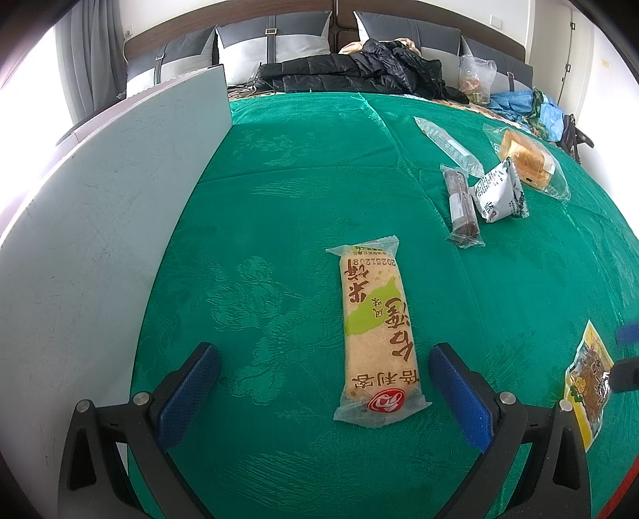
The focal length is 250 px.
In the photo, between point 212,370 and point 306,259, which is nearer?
point 212,370

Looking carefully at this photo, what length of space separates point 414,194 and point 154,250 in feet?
0.654

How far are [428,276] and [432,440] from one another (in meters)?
0.091

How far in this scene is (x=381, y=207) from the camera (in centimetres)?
17.3

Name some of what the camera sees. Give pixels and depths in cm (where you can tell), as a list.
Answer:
- dark bar [461,205]: 15.2 cm
- green cloth [279,199]: 17.9 cm
- clear long packet [447,145]
- white pouch [501,191]: 15.0 cm
- long rice-cracker packet [377,331]: 10.0 cm
- white panel [100,239]

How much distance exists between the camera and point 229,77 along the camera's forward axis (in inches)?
31.51

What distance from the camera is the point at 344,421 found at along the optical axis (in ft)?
0.301

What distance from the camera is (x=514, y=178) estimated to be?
14.8 centimetres

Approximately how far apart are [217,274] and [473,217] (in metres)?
0.171

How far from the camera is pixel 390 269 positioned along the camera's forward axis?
0.389 feet

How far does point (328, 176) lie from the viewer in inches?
7.80

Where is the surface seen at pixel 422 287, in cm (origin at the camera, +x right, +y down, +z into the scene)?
(5.7, 0.7, 13.2)

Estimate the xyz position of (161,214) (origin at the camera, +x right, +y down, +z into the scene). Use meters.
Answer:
(-0.113, -0.042, 0.143)

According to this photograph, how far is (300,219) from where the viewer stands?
0.541 ft

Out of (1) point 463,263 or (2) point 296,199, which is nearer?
(1) point 463,263

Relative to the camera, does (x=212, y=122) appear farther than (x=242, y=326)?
Yes

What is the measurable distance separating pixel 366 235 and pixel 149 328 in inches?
5.79

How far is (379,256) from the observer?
0.406 feet
